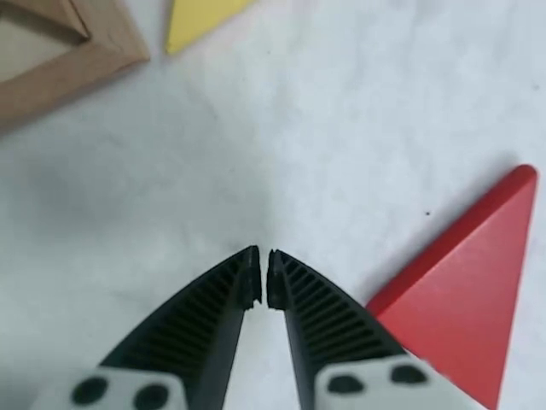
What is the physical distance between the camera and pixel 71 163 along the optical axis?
0.121 m

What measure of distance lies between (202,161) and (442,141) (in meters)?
0.074

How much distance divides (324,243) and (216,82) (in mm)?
61

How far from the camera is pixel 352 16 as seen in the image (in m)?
0.105

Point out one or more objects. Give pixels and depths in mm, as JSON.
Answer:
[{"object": "yellow triangle", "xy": [198, 21], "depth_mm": 102}]

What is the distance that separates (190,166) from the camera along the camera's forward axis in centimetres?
12.0

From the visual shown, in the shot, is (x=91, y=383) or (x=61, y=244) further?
(x=61, y=244)

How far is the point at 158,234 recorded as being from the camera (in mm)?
128

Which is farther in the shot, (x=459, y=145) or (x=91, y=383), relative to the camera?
(x=459, y=145)

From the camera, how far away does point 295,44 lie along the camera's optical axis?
108 mm

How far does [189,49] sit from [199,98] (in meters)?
0.014

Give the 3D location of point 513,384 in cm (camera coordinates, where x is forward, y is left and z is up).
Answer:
(14.9, -9.0, -7.0)

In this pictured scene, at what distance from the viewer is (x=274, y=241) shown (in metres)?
0.129

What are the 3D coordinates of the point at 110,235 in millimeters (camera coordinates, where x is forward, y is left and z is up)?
(129, 57, -10)

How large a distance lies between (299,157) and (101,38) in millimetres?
64

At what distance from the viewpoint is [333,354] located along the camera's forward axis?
0.083 meters

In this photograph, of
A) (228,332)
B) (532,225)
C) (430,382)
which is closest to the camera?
(430,382)

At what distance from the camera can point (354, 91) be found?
0.369 feet
